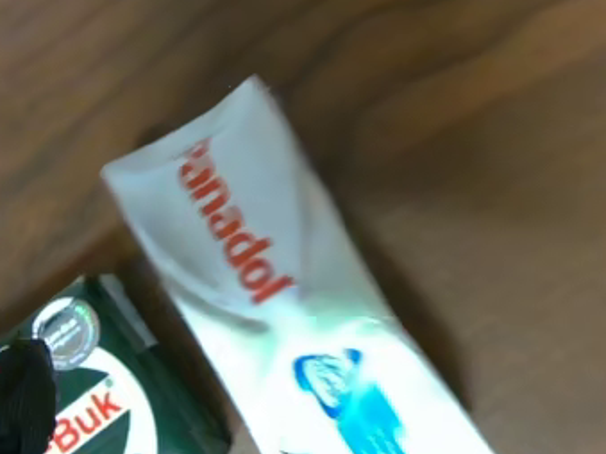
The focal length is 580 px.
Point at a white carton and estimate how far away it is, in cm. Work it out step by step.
Position in the image: (263, 324)
Endpoints: (219, 376), (372, 280)
Apparent size = √((372 - 219)² + (376 - 280)²) = 181 px
Physical size ≈ 4.5 cm
Distance from the camera = focal length · physical size / apparent size = 580 · 4.5 / 181 = 14.4 cm
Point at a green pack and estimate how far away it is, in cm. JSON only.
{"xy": [113, 413], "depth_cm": 14.4}
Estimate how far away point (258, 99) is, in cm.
15.3
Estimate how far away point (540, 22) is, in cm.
18.6
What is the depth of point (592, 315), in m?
0.17
